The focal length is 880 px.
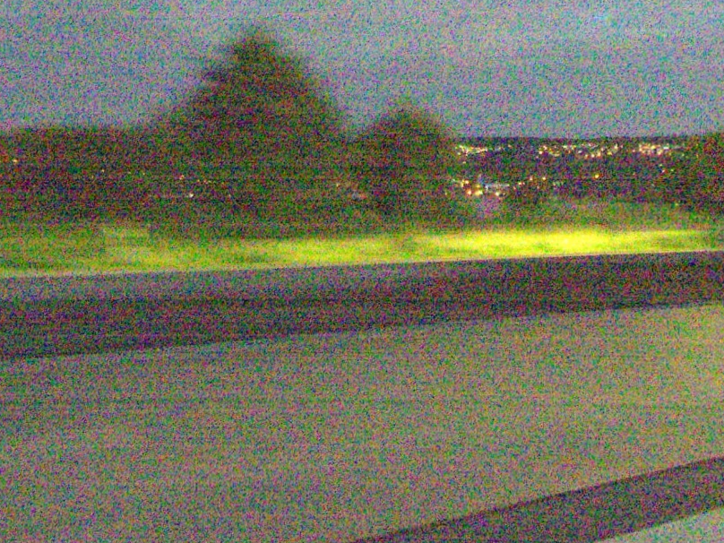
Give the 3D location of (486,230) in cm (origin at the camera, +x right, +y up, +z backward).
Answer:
(475, 157, -3531)

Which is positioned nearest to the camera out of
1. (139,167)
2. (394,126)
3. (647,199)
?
(139,167)

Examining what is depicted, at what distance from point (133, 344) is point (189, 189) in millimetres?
25861

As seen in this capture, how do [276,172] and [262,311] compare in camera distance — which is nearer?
[262,311]

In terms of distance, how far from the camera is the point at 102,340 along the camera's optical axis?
17.5 feet

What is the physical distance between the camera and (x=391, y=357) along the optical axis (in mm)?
4175

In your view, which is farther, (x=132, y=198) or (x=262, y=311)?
(x=132, y=198)

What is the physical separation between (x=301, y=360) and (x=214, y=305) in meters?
2.88

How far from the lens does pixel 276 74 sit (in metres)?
32.6

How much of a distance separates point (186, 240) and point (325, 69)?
8415mm

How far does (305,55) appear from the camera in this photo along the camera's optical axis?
33.7 metres

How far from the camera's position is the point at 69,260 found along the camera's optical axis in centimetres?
2338

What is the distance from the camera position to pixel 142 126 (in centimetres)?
2947

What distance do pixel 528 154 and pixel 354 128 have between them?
9814mm

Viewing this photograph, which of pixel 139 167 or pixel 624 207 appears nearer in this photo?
pixel 139 167

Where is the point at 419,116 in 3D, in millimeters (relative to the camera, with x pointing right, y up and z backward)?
(2290, 6165, -36593)

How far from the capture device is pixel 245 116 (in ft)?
101

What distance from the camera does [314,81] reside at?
105 feet

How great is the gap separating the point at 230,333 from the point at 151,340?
0.57m

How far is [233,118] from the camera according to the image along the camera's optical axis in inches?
1203

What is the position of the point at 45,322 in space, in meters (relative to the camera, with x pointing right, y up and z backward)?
(-2.28, -0.36, -6.16)

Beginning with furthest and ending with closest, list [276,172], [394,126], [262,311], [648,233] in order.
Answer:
[648,233] → [394,126] → [276,172] → [262,311]

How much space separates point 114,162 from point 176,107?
4.01 m
